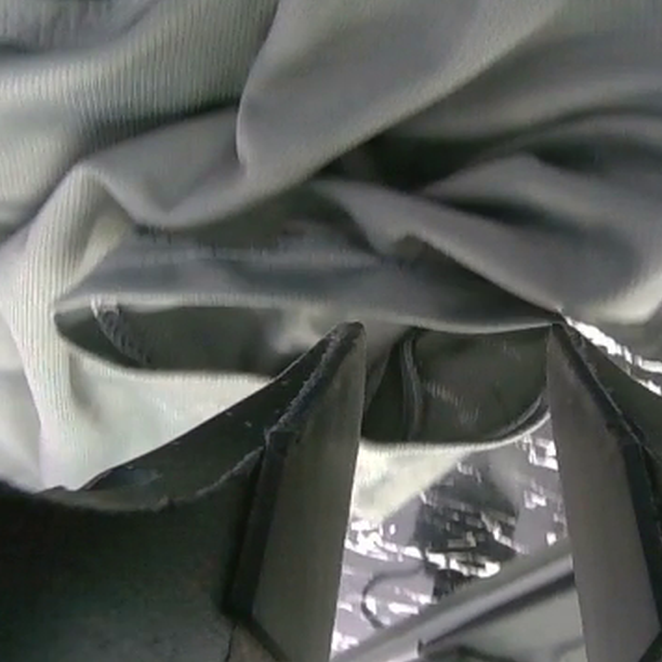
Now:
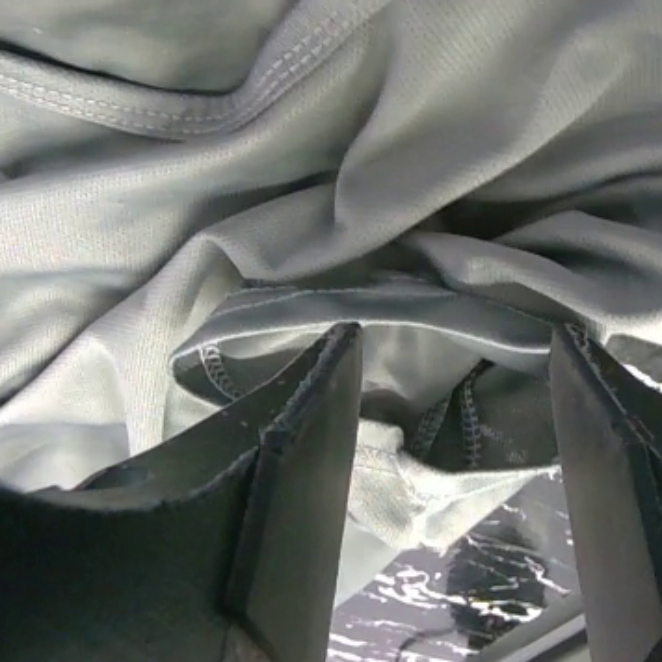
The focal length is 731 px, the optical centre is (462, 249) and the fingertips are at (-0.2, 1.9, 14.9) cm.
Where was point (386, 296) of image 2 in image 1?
[297, 265]
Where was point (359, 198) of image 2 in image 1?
[264, 130]
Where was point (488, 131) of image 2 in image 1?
[413, 51]
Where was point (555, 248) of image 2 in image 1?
[499, 202]
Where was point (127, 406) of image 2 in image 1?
[22, 355]
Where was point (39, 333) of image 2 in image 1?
out of view
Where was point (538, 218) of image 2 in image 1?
[477, 163]
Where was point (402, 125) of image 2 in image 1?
[309, 40]
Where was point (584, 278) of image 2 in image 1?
[535, 241]
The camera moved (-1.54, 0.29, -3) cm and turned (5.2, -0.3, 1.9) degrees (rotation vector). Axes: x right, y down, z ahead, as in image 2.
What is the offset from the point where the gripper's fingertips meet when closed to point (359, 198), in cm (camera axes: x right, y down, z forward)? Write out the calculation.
Match in image 1: (264, 130)
Lens distortion: small
Corrected for the turn = (264, 130) rotated by (-5.2, 0.3, -1.9) degrees = (267, 204)
Parallax in x = 267 - 359 = -92 px
Pixels from centre = 267 - 462 = -195 px
Depth = (focal length * move right - pixels from centre * move ahead) / parallax = (731 * (-1.54) - (-195) * (-3)) / (-92) = (-1125.74 - 585) / (-92) = -1710.74 / (-92) = 18.6 cm
Right of the camera = (x - centre x) * depth / focal length = (359 - 462) * 18.6 / 731 = -2.6 cm
Down from the camera = (y - centre y) * depth / focal length = (198 - 249) * 18.6 / 731 = -1.3 cm
From the fingertips = (right, down, depth) - fingertips = (-2.6, -1.3, 18.6) - (-0.2, 1.9, 14.9) = (-2.4, -3.2, 3.7) cm
If I closed now, would that point be between the fingertips? no
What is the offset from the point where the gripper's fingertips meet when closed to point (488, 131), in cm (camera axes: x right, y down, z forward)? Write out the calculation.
Match in image 1: (413, 51)
Lens distortion: small
Corrected for the turn = (413, 51) rotated by (-5.2, 0.3, -1.9) degrees = (412, 122)
Parallax in x = 412 - 488 = -76 px
Pixels from centre = 412 - 462 = -50 px
Depth = (focal length * move right - pixels from centre * move ahead) / parallax = (731 * (-1.54) - (-50) * (-3)) / (-76) = (-1125.74 - 150) / (-76) = -1275.74 / (-76) = 16.8 cm
Right of the camera = (x - centre x) * depth / focal length = (488 - 462) * 16.8 / 731 = 0.6 cm
Down from the camera = (y - centre y) * depth / focal length = (131 - 249) * 16.8 / 731 = -2.7 cm
From the fingertips = (right, down, depth) - fingertips = (0.6, -2.7, 16.8) - (-0.2, 1.9, 14.9) = (0.8, -4.6, 1.9) cm
If I closed now, would that point be between the fingertips? no
